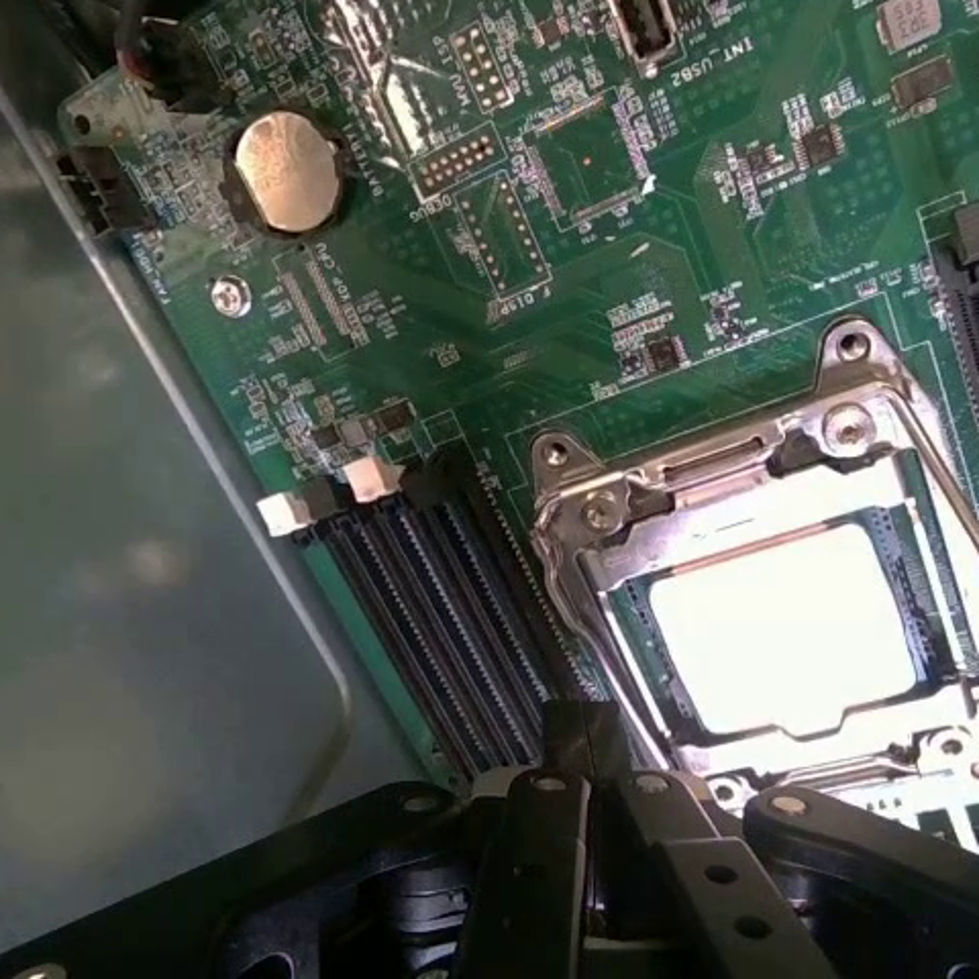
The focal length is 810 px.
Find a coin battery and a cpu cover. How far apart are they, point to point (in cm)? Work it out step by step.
Coin battery: pixel (288, 170), depth ≈ 13.9 cm
Cpu cover: pixel (739, 474), depth ≈ 14.3 cm
Gap across the image ≈ 9.5 cm
Depth gap = 14.3 − 13.9 = 0.4 cm
Straight-line distance = √(gap across the image² + depth gap²) = √(9.5² + 0.4²) = 9.5 cm
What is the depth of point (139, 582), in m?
0.14
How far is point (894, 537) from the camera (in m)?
0.14
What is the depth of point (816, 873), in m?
0.10
